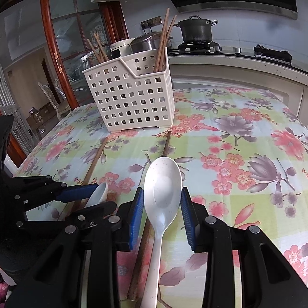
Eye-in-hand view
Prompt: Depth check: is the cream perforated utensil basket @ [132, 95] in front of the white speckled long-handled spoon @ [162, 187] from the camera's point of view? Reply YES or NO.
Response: NO.

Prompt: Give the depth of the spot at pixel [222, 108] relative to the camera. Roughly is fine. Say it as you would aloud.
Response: Twelve inches.

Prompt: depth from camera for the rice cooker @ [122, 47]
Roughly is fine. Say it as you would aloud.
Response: Forty inches.

